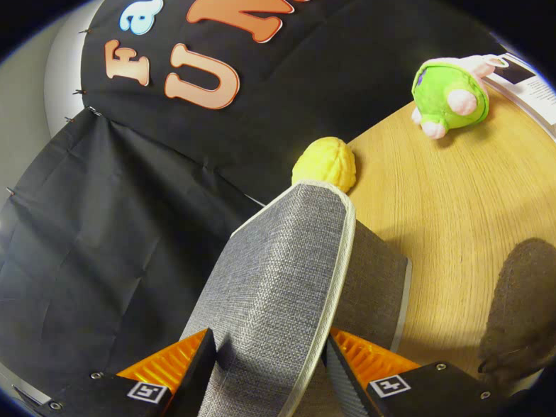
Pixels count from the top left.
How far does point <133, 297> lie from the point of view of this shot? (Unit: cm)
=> 74.6 cm
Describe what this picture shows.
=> A gripper with orange fingers is at a grey fabric box by a wooden table that holds a yellow ridged object and a green and pink plush toy, with a black sheet bearing cut-out letters behind.
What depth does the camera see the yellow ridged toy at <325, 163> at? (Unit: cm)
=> 44.5 cm
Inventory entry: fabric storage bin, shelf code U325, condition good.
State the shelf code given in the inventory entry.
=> The shelf code is U325.
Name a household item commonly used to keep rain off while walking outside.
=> An umbrella is commonly used to keep rain off.
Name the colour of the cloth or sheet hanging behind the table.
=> The hanging sheet is black.
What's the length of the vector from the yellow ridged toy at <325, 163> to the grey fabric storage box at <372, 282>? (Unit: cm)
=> 31.3 cm
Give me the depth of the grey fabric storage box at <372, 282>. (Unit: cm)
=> 18.6 cm
